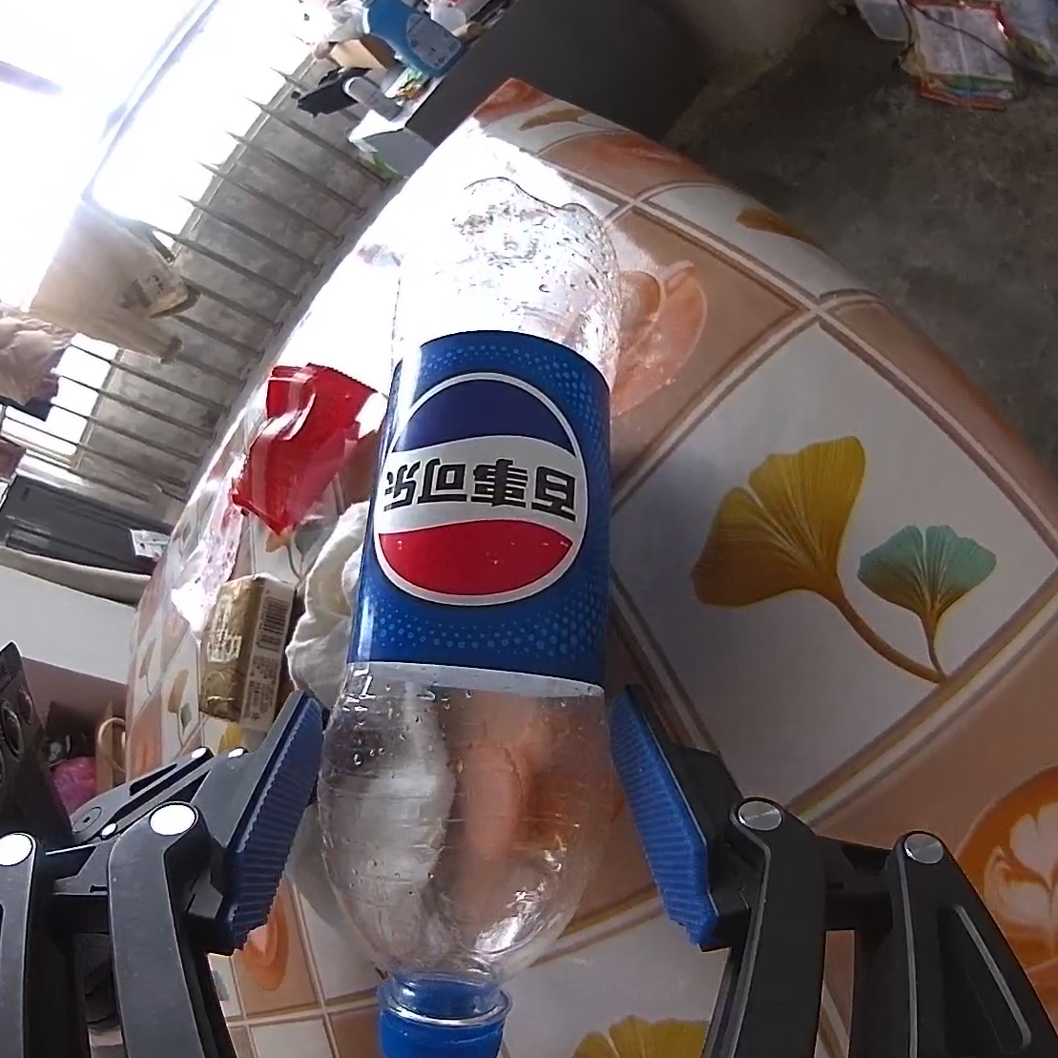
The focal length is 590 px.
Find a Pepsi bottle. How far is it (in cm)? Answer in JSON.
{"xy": [466, 769], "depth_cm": 10.9}
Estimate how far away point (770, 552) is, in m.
0.128
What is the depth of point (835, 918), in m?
0.062
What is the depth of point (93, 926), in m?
0.060
